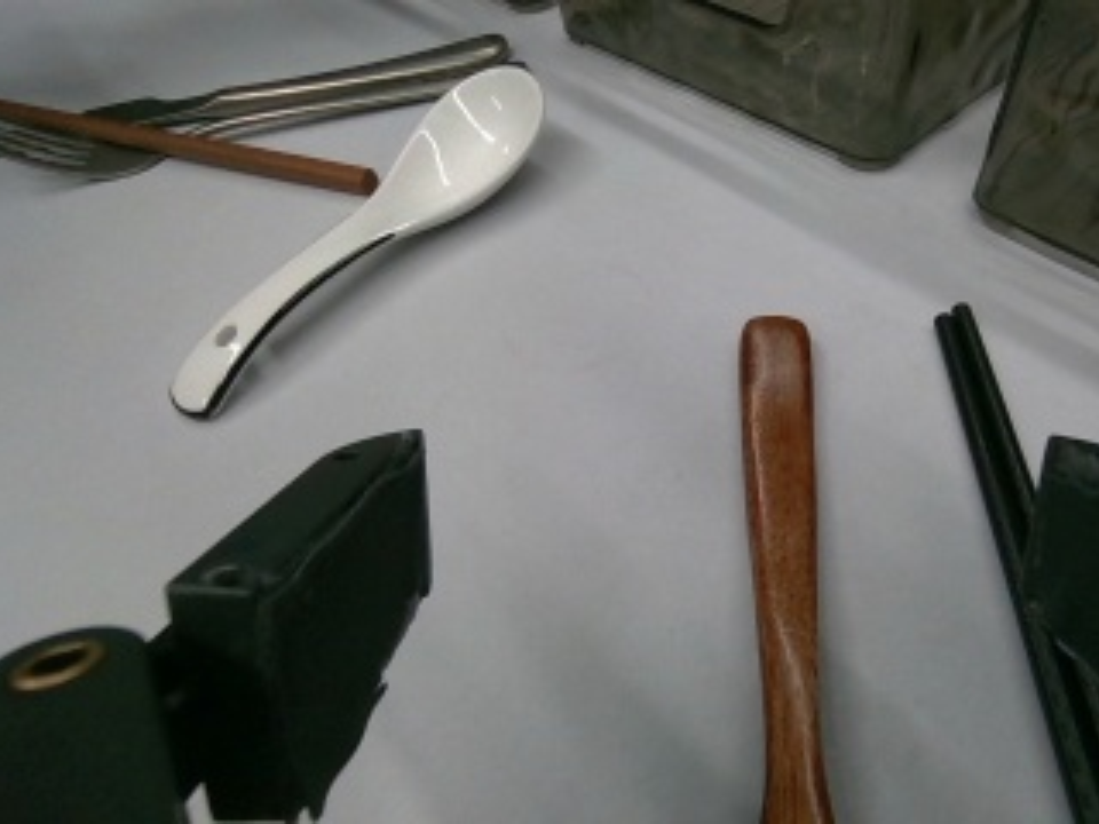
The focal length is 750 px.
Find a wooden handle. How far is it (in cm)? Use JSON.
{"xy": [777, 386], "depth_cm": 16.0}
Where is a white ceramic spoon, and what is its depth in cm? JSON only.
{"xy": [472, 139], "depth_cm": 21.8}
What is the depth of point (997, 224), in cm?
19.3
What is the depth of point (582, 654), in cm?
13.3
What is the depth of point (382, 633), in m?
0.077
